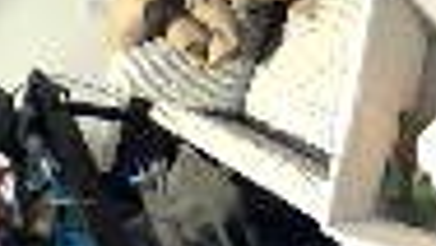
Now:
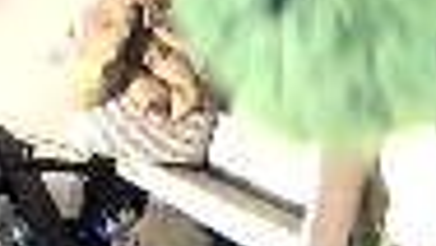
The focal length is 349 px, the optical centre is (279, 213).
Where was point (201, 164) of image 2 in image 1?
[236, 113]
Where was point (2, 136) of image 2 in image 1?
[39, 79]
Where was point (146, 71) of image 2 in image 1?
[186, 14]
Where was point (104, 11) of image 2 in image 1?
out of view
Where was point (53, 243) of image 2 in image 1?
[82, 180]
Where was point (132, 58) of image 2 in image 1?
out of view
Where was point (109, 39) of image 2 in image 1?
out of view
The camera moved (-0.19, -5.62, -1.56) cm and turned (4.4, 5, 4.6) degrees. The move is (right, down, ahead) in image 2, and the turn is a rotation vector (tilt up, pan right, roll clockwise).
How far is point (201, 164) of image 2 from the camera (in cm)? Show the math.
Match in image 1: (236, 113)
Lens distortion: small
Corrected for the turn = (236, 113) rotated by (-4.4, -5, -4.6) degrees = (199, 145)
Shift in y = 145 − 164 = -19 px
Pixels from centre = 145 − 213 = -68 px
Depth = (focal length × move down − pixels from centre × move ahead) / shift = (349 × (-5.62) − (-68) × (-1.56)) / (-19) = (-1961.38 − 106.08) / (-19) = -2067.46 / (-19) = 108.8 cm
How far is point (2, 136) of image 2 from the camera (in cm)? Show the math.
Match in image 1: (39, 79)
Lens distortion: too large to triangulate
Depth ≈ 104.9 cm
